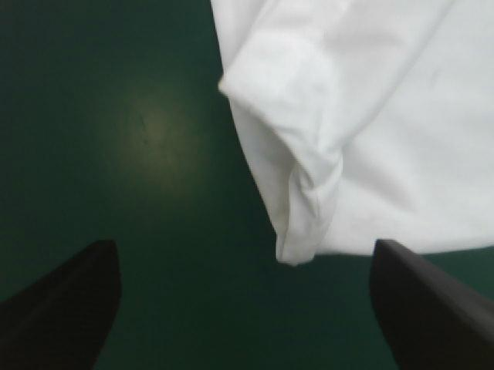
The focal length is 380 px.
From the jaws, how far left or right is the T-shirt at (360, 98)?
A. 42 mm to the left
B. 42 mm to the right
B
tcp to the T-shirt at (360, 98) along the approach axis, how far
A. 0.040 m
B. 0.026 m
A
